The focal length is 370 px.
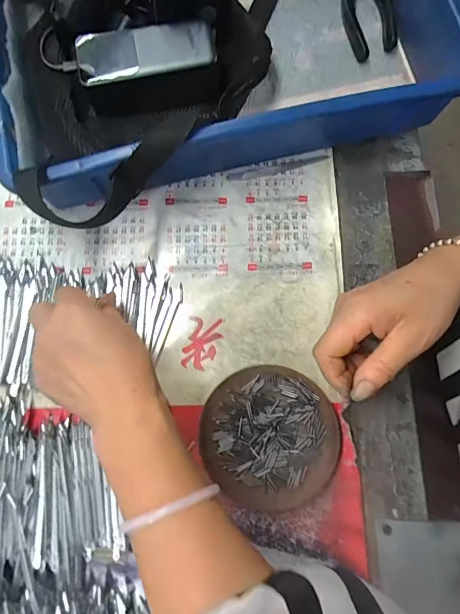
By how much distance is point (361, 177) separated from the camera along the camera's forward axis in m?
0.388

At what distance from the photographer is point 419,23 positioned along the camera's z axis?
38.4 centimetres

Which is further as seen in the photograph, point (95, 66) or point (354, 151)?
point (354, 151)

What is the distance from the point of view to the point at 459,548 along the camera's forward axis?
0.307 meters

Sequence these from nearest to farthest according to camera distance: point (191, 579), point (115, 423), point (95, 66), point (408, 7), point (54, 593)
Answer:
1. point (191, 579)
2. point (115, 423)
3. point (54, 593)
4. point (95, 66)
5. point (408, 7)

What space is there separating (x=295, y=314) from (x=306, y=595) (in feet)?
0.714

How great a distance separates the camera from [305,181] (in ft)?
1.256

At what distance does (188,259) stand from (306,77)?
0.769ft

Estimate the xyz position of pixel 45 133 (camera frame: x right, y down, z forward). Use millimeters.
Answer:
(-174, -164, 354)

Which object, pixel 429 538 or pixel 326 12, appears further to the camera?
pixel 326 12

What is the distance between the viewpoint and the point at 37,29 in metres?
0.410

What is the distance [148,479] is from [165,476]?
1.0 centimetres

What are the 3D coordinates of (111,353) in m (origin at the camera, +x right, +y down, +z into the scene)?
(-0.079, 0.031, 0.249)

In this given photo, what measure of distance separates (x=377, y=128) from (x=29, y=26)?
39.0 cm

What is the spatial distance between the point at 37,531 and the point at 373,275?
369mm

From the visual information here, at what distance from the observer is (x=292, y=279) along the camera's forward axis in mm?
365

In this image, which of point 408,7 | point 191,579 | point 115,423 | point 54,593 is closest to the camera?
point 191,579

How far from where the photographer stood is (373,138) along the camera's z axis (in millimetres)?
382

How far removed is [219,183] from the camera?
0.385 meters

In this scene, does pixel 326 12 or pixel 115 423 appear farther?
pixel 326 12

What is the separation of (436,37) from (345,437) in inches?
15.37

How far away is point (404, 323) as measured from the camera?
0.852 ft

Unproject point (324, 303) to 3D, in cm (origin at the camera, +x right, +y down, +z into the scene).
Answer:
(9.1, -0.3, 36.0)
